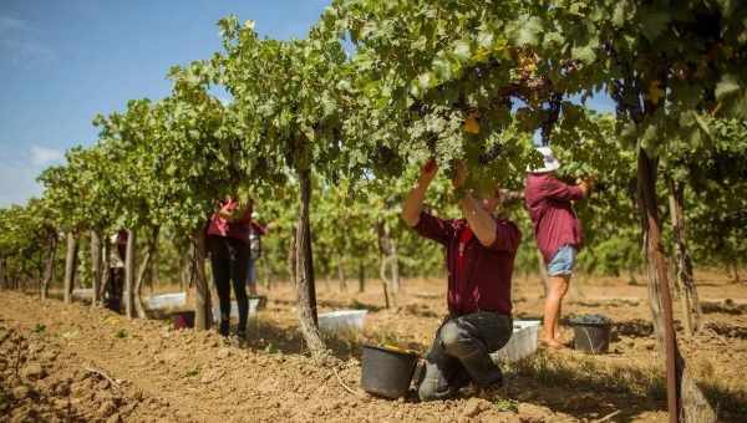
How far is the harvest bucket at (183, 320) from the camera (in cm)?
682.4
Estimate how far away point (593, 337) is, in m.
5.000
